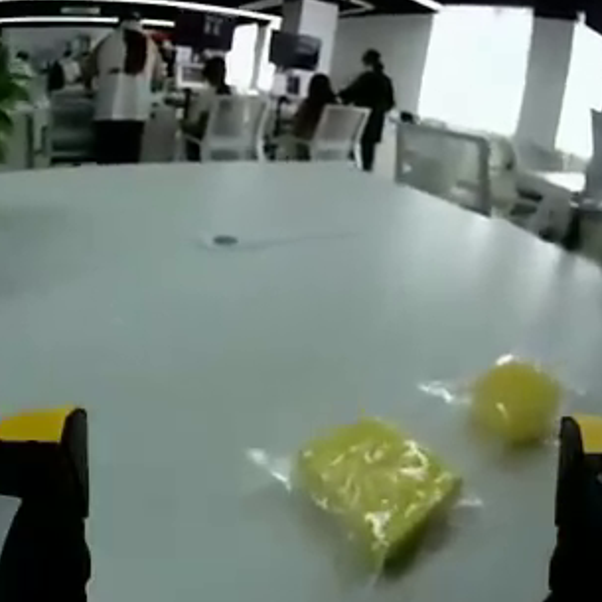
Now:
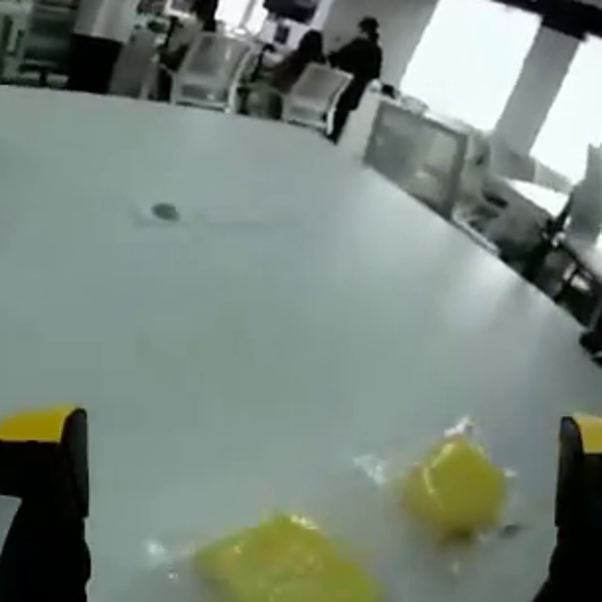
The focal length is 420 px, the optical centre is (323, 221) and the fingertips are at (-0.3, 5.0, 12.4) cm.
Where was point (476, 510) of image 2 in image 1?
[534, 411]
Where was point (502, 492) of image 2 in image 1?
[554, 398]
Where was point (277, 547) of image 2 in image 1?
[366, 442]
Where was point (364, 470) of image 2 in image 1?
[431, 392]
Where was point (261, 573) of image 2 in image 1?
[355, 463]
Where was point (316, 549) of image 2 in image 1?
[400, 443]
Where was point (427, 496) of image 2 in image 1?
[494, 409]
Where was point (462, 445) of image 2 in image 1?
[516, 363]
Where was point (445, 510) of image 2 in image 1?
[510, 419]
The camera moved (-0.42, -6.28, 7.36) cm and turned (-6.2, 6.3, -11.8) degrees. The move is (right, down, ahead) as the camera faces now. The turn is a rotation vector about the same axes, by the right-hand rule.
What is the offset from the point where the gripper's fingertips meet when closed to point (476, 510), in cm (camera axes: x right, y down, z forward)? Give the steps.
Match in image 1: (534, 411)
Lens distortion: too large to triangulate
Estimated depth ≈ 23.9 cm
Right of the camera ≈ 11.3 cm
Down from the camera ≈ 21.2 cm
Offset = (right, down, depth) − fingertips = (11.3, 21.2, 23.9) − (-0.3, 5.0, 12.4) = (11.6, 16.2, 11.5) cm
Is that point where the fingertips would close? no
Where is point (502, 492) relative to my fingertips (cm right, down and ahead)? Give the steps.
Match in image 1: (554, 398)
Lens distortion: too large to triangulate
Estimated depth ≈ 25.9 cm
Right of the camera ≈ 14.2 cm
Down from the camera ≈ 21.5 cm
Offset = (right, down, depth) − fingertips = (14.2, 21.5, 25.9) − (-0.3, 5.0, 12.4) = (14.5, 16.5, 13.5) cm
Is that point where the fingertips would close? no
